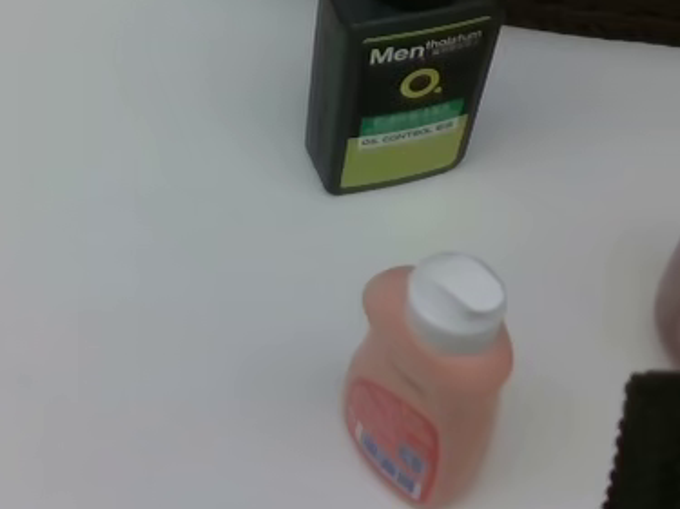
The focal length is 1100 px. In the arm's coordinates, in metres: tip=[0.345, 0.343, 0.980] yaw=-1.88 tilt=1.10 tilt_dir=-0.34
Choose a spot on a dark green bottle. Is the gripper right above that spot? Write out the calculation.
Dark green bottle: at (399, 95)
Spot straight below the gripper: below the image
Gap right in the image ≈ 0.089 m
Gap up in the image ≈ 0.271 m
Image right, in the arm's axes = (cos(yaw), sin(yaw)) = (cos(-1.88), sin(-1.88)) = (-0.304, -0.953)
Image up, in the arm's axes = (-sin(yaw), cos(yaw)) = (0.953, -0.304)
Move = gap right * image right + gap up * image up = 0.089 * (-0.304, -0.953) + 0.271 * (0.953, -0.304) = (0.231, -0.167) m
Goal = tip + move = (0.345, 0.343) + (0.231, -0.167) = (0.576, 0.176) m
Length of the move = sqrt(0.231^2 + (-0.167)^2) = 0.285 m
Lined up (within 0.02 m)? 0.285 >= 0.02, so no
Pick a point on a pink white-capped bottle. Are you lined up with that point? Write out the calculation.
Pink white-capped bottle: at (430, 403)
Spot straight below the gripper: below the image
Gap right in the image ≈ 0.083 m
Gap up in the image ≈ 0.122 m
Image right, in the arm's axes = (cos(yaw), sin(yaw)) = (cos(-1.88), sin(-1.88)) = (-0.304, -0.953)
Image up, in the arm's axes = (-sin(yaw), cos(yaw)) = (0.953, -0.304)
Move = gap right * image right + gap up * image up = 0.083 * (-0.304, -0.953) + 0.122 * (0.953, -0.304) = (0.091, -0.116) m
Goal = tip + move = (0.345, 0.343) + (0.091, -0.116) = (0.436, 0.227) m
Length of the move = sqrt(0.091^2 + (-0.116)^2) = 0.147 m
Lined up (within 0.02 m)? 0.147 >= 0.02, so no
